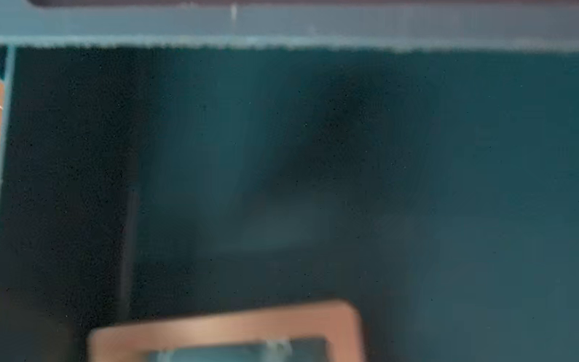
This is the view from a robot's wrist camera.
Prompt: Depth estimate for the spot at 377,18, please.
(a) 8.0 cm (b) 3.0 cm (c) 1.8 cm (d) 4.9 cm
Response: (a) 8.0 cm

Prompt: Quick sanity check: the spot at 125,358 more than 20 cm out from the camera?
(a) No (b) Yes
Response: (a) No

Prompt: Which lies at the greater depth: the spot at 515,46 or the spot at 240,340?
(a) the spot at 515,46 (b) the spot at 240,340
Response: (b) the spot at 240,340

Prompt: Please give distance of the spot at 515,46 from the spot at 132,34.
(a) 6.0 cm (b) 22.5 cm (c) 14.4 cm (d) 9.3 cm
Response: (a) 6.0 cm

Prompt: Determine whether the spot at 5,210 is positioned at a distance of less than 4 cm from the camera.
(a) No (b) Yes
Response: (a) No

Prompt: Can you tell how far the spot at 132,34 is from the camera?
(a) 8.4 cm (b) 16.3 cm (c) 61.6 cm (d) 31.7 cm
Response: (a) 8.4 cm

